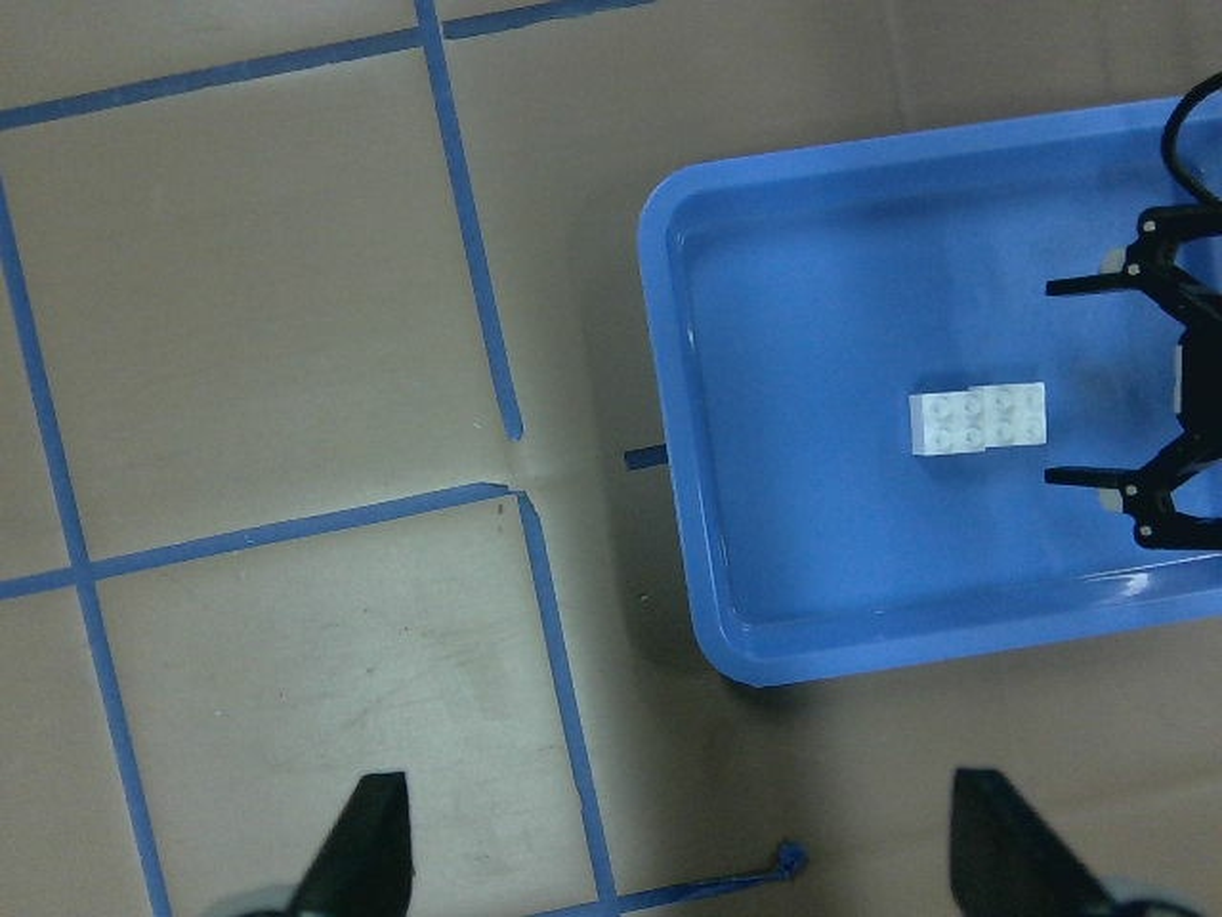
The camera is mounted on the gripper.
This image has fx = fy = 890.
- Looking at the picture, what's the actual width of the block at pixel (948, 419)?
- About 3.5cm.
